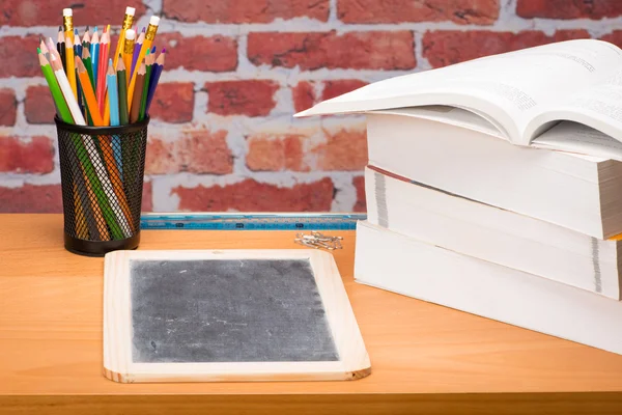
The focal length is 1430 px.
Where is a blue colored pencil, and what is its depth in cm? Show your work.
Pixel: (114, 114)
Opposite edges: (110, 59), (121, 180)
Size in the image = √((121 - 110)² + (180 - 59)²) = 121 px
True size ≈ 9.5 cm
Depth = focal length · true size / size in the image = 1430 · 9.5 / 121 = 112.3 cm
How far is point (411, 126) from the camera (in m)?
1.079
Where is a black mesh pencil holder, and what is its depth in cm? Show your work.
Pixel: (102, 185)
Opposite edges: (100, 255), (103, 127)
Size in the image = √((103 - 100)² + (255 - 127)²) = 128 px
True size ≈ 10.3 cm
Depth = focal length · true size / size in the image = 1430 · 10.3 / 128 = 115.1 cm
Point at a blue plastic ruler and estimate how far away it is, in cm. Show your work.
Pixel: (252, 221)
Opposite edges: (140, 221), (364, 219)
Size in the image = √((364 - 140)² + (221 - 219)²) = 224 px
True size ≈ 19.5 cm
Depth = focal length · true size / size in the image = 1430 · 19.5 / 224 = 124.5 cm
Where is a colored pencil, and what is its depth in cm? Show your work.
Pixel: (83, 146)
Opposite edges: (54, 55), (118, 238)
Size in the image = √((118 - 54)² + (238 - 55)²) = 194 px
True size ≈ 15.4 cm
Depth = focal length · true size / size in the image = 1430 · 15.4 / 194 = 113.5 cm
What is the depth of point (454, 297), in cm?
108.4
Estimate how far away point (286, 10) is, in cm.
153.3
